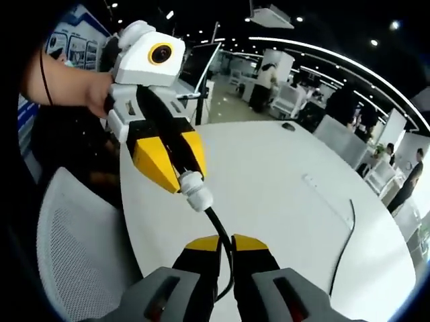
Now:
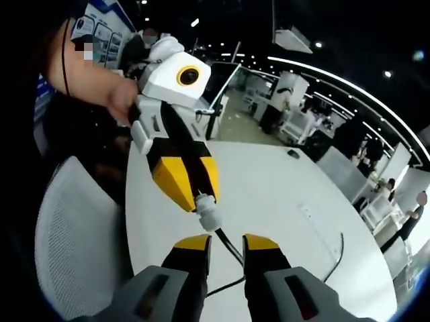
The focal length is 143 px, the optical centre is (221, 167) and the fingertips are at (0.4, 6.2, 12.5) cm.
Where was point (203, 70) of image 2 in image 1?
[176, 46]
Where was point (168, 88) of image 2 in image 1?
[141, 70]
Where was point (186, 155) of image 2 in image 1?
[165, 133]
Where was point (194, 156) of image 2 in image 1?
[174, 133]
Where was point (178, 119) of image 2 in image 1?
[156, 99]
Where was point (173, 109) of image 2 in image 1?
[150, 90]
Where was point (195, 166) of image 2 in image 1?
[176, 143]
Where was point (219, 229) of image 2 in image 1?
[209, 209]
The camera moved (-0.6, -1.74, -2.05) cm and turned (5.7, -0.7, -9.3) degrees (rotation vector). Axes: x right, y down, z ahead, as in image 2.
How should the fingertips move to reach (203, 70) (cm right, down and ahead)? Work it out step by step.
Same point in image 1: (176, 46)
Lens distortion: too large to triangulate
Depth by eye ≈ 13.8 cm
Right of the camera ≈ -2.2 cm
Down from the camera ≈ -11.3 cm
Offset = (right, down, depth) - fingertips = (-2.2, -11.3, 13.8) - (0.4, 6.2, 12.5) = (-2.6, -17.5, 1.3) cm
Between the fingers? no
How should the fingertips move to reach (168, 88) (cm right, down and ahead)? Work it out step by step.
Same point in image 1: (141, 70)
Lens distortion: too large to triangulate
Depth by eye ≈ 13.3 cm
Right of the camera ≈ -5.8 cm
Down from the camera ≈ -8.7 cm
Offset = (right, down, depth) - fingertips = (-5.8, -8.7, 13.3) - (0.4, 6.2, 12.5) = (-6.2, -14.9, 0.8) cm
Between the fingers? no
